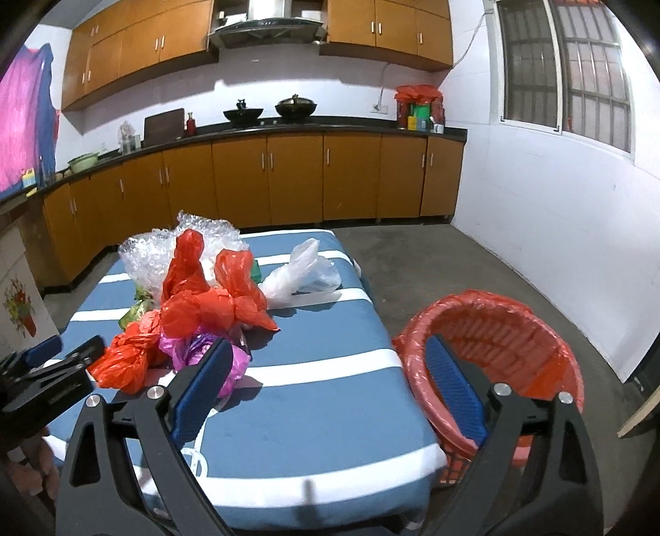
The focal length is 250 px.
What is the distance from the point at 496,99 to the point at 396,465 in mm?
2133

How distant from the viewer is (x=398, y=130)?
1.58 meters

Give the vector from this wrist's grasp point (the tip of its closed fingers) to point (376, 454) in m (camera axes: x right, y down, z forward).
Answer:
(0.038, 0.123, 0.041)

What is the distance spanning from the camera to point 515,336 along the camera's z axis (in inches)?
13.31

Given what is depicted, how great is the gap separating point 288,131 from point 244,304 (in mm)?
1510

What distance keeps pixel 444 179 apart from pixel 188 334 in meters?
2.08

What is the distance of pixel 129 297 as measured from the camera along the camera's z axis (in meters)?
0.35

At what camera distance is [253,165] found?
152.9 centimetres

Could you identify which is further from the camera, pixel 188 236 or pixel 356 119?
pixel 356 119

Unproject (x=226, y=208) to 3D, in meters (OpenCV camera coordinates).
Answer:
(-0.721, -0.414, 1.628)

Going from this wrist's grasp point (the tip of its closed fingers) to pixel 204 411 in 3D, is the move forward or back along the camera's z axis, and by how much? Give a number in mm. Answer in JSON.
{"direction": "back", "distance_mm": 57}

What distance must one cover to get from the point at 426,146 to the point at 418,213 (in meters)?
0.56

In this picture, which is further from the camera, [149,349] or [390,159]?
[390,159]

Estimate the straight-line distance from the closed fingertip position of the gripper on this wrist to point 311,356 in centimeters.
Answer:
16.5

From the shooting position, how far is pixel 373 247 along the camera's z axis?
1637 millimetres

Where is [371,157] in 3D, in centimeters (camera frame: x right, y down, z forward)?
(28.8, -77.3, 164.9)

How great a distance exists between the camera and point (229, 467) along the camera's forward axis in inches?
6.00

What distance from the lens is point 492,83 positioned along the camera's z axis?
3.908 feet

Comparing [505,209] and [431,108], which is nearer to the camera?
[505,209]

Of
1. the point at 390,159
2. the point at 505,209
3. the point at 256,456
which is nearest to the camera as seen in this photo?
the point at 256,456

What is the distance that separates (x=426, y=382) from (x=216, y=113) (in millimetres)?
2286

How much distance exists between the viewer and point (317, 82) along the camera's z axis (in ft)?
5.71

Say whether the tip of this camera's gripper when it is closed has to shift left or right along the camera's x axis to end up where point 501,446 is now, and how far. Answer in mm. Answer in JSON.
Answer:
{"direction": "right", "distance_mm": 41}

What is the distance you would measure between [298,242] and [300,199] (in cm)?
125.7

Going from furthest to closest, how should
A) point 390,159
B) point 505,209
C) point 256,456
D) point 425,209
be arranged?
1. point 425,209
2. point 390,159
3. point 505,209
4. point 256,456

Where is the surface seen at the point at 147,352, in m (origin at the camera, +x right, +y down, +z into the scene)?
(-0.209, 0.096, 0.222)

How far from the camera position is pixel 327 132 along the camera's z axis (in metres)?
1.51
